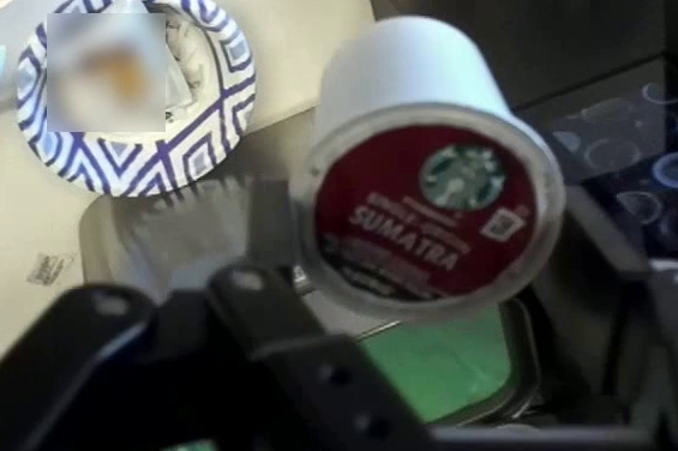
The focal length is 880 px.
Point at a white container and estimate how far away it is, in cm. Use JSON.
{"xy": [429, 188], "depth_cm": 15.4}
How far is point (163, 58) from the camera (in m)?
0.552
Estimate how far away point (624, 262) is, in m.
0.133
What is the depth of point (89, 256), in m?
0.588
